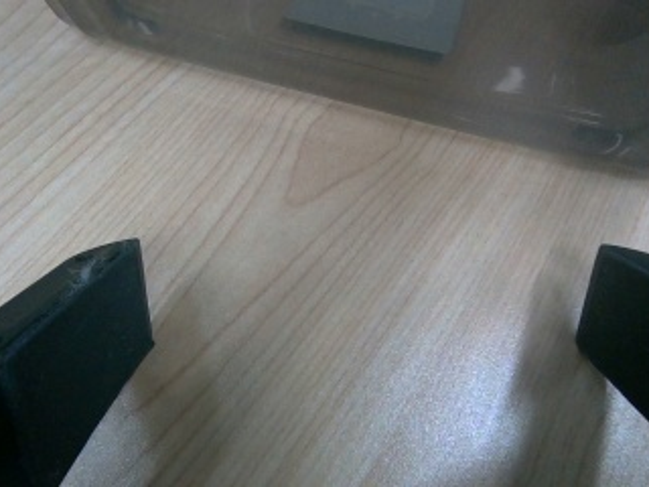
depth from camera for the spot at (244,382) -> Estimated at 3.6 inches.
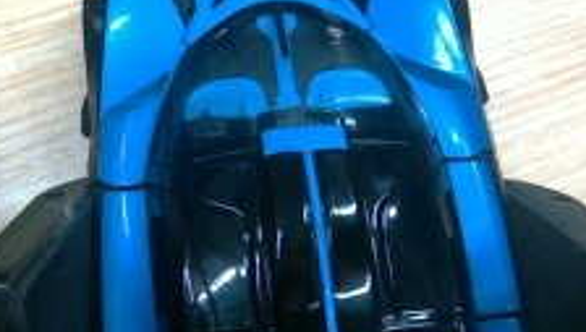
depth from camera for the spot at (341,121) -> Estimated at 3.3 inches.
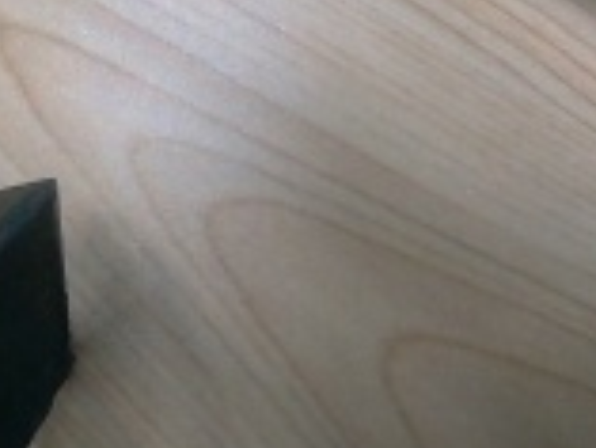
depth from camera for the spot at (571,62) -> Estimated at 4.8 inches.
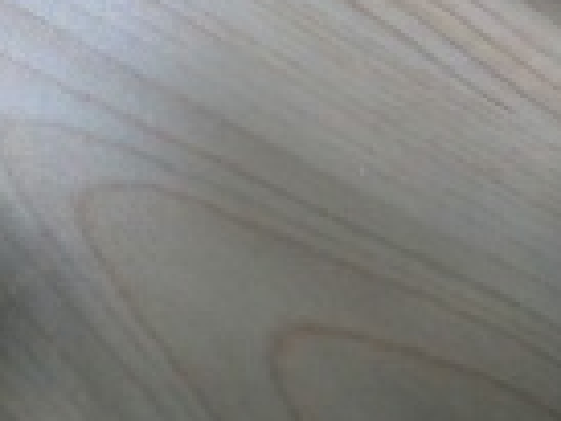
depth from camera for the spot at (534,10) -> Estimated at 5.0 inches.
